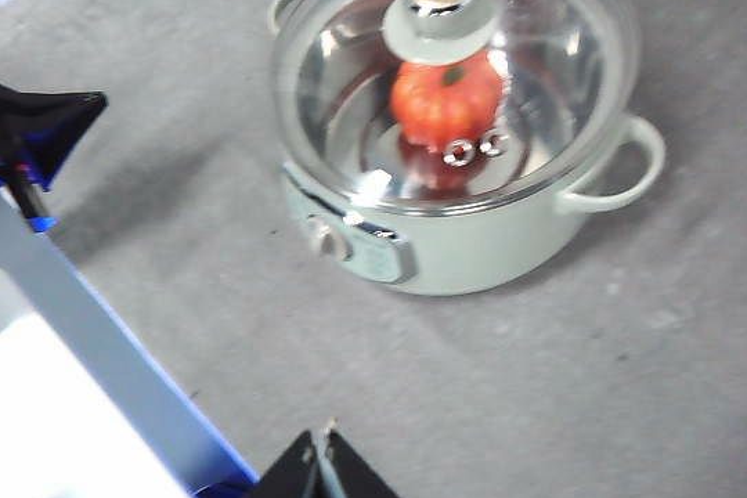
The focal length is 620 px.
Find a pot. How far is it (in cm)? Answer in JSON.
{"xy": [459, 246], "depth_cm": 40.9}
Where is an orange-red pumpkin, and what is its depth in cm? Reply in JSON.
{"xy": [448, 100], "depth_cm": 45.2}
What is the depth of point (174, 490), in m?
0.484
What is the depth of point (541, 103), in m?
0.497
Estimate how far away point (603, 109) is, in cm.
38.8
